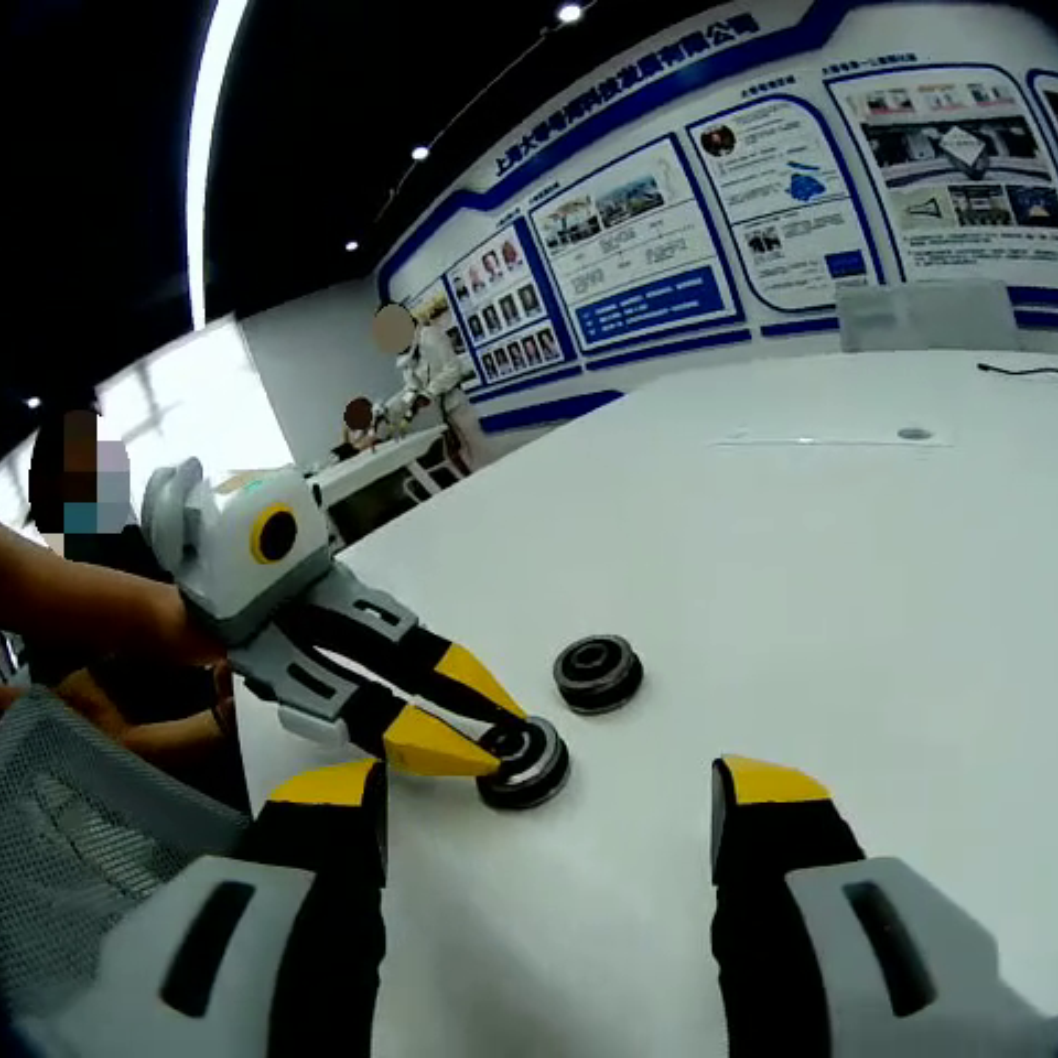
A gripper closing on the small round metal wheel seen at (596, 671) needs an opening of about 4.0cm.
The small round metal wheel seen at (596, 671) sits 21.6cm from the camera.
